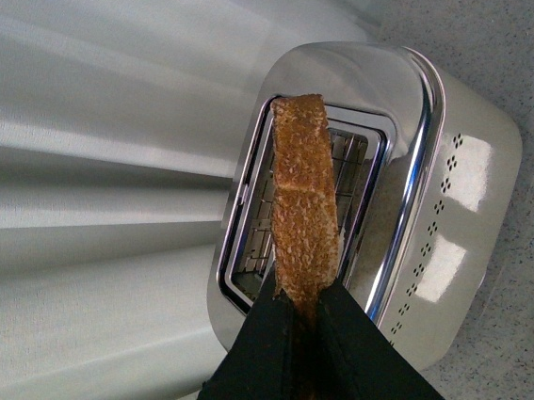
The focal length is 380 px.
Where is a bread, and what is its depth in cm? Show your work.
Pixel: (304, 211)
Edge pixels: (294, 97), (313, 325)
Span in the image = √((313 − 294)² + (325 − 97)²) = 229 px
Real span ≈ 5.3 cm
Depth = focal length × real span / span in the image = 380 × 5.3 / 229 = 8.8 cm
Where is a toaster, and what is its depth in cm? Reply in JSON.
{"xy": [426, 152], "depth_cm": 19.9}
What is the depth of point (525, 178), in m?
0.310
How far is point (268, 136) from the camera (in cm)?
28.8
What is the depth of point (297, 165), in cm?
8.6
